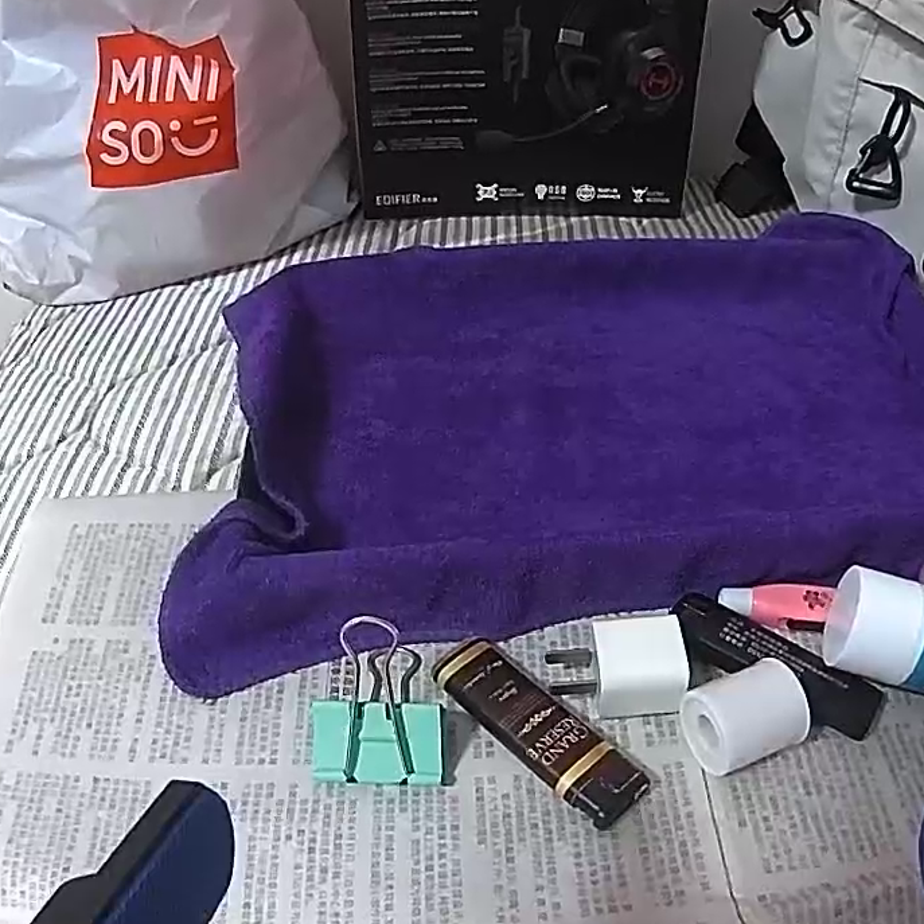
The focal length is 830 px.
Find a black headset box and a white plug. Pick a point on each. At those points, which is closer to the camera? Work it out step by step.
Black headset box: at (531, 45), depth ≈ 41.7 cm
White plug: at (636, 667), depth ≈ 25.6 cm
Depths: 25.6 < 41.7
Closer: white plug
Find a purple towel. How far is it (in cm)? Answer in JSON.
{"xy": [618, 413], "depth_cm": 36.7}
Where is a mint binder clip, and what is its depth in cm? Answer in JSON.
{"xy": [374, 735], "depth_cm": 24.4}
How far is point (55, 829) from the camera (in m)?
0.22
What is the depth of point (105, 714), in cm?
25.4
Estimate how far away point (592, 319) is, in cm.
41.5
